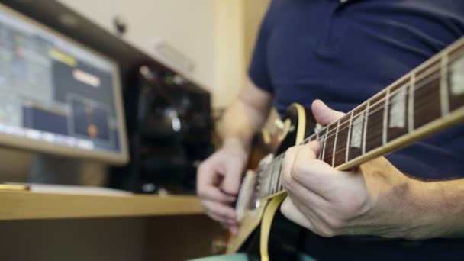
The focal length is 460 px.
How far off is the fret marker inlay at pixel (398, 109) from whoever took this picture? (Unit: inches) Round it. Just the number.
14

